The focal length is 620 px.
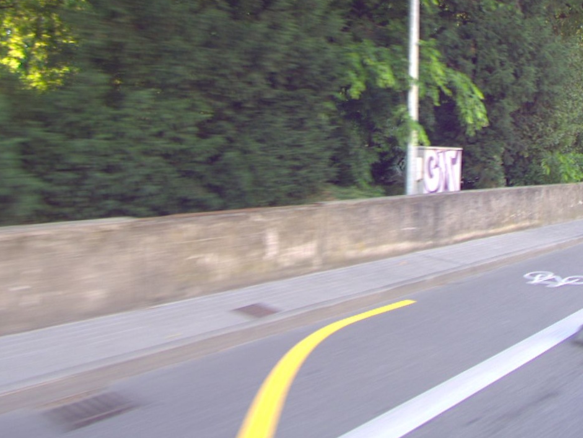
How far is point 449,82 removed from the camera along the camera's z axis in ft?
37.0

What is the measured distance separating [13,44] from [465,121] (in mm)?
14508

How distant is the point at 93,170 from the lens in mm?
6808

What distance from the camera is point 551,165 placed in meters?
13.2

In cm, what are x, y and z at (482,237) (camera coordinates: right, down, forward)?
(316, 29, 1016)

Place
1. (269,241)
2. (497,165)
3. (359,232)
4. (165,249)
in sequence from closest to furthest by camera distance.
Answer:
1. (165,249)
2. (269,241)
3. (359,232)
4. (497,165)

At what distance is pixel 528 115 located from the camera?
13.0m

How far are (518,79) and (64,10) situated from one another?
9.02 metres

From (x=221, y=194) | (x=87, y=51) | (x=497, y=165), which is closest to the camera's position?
(x=87, y=51)

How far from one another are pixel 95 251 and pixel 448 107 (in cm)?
940

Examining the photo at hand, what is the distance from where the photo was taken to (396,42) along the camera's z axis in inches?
395

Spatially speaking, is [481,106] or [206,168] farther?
[481,106]

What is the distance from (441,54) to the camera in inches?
457

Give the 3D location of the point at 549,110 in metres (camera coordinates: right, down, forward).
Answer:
(6.19, -2.49, 14.41)

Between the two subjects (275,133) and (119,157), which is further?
(275,133)

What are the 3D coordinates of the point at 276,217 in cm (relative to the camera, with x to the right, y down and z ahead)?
(-17, -2, 682)

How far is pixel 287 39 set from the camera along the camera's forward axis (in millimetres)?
8179

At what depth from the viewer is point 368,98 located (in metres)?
10.7

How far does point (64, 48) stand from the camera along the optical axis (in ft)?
25.1

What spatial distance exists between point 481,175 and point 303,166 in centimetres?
524

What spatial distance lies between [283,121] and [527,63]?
6020 millimetres

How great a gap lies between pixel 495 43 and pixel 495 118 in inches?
59.2
